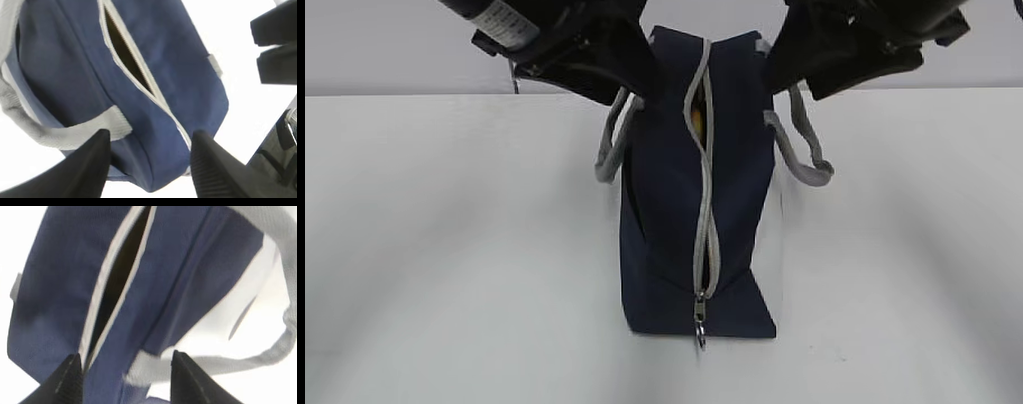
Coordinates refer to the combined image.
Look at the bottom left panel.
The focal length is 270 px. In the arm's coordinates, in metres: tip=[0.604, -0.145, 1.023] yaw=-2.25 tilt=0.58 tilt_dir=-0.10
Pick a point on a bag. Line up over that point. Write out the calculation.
Bag: at (59, 275)
Spot straight below the gripper: (144, 363)
Offset right in the image ≈ -0.052 m
Offset up in the image ≈ 0.052 m
Image right, in the arm's axes = (cos(yaw), sin(yaw)) = (cos(-2.25), sin(-2.25)) = (-0.628, -0.778)
Image up, in the arm's axes = (-sin(yaw), cos(yaw)) = (0.778, -0.628)
Move = offset right · image right + offset up · image up = -0.052 · (-0.628, -0.778) + 0.052 · (0.778, -0.628) = (0.073, 0.008) m
Goal = tip + move = (0.604, -0.145) + (0.073, 0.008) = (0.677, -0.137) m
Distance to move = √(0.073² + 0.008²) = 0.073 m
Lined up before the move (within 0.02 m)? 0.073 ≥ 0.02, so no
